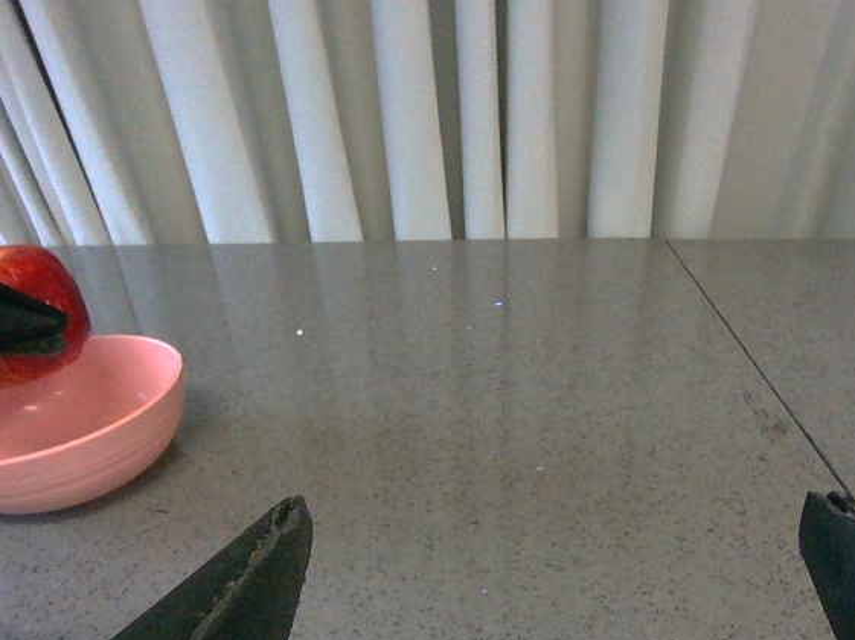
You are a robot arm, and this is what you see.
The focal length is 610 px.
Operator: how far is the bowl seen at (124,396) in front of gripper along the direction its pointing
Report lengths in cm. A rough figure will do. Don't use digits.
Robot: twenty-five centimetres
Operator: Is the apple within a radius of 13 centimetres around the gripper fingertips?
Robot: no
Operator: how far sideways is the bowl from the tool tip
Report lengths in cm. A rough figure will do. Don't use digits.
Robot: left: twenty-four centimetres
